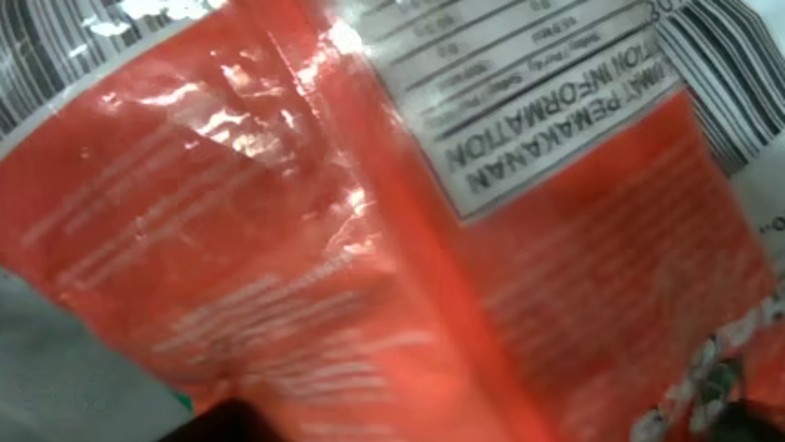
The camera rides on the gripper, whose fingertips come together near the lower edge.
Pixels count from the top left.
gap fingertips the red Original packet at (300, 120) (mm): 57
